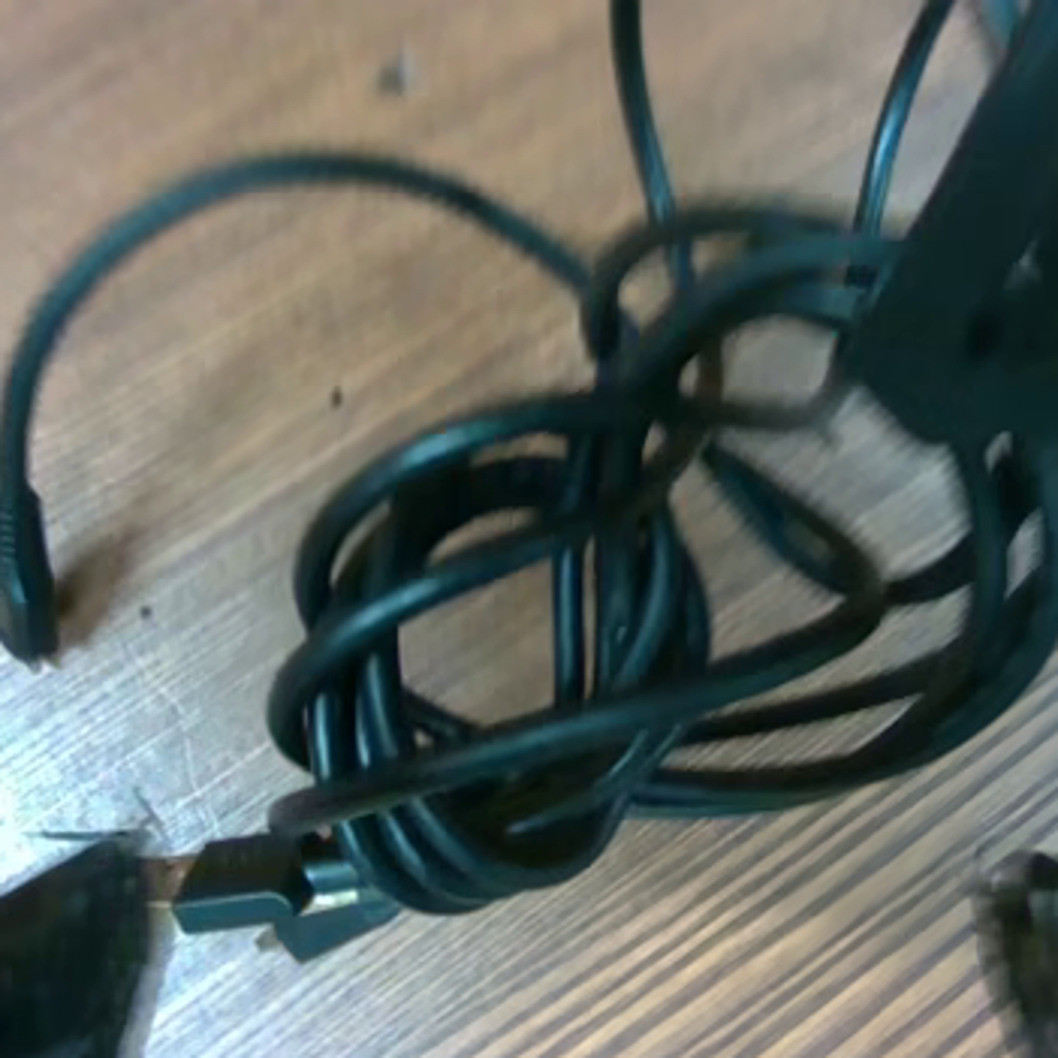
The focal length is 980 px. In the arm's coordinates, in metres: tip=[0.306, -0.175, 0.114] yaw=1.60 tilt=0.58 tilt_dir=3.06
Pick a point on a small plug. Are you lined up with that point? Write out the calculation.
Small plug: pixel (19, 544)
Where the gripper would land: (561, 815)
Gap right in the picture ≈ -0.110 m
Gap up in the picture ≈ 0.045 m
Picture right, in the arm's axes = (cos(yaw), sin(yaw)) = (cos(1.60), sin(1.60)) = (-0.029, 1.000)
Picture up, in the arm's axes = (-sin(yaw), cos(yaw)) = (-1.000, -0.029)
Move = gap right × picture right + gap up × picture up = -0.110 × (-0.029, 1.000) + 0.045 × (-1.000, -0.029) = (-0.042, -0.111) m
New position = tip + move = (0.306, -0.175) + (-0.042, -0.111) = (0.264, -0.286) m
Length of the move = √((-0.042)² + (-0.111)²) = 0.119 m
Lined up (within 0.02 m)? 0.119 ≥ 0.02, so no
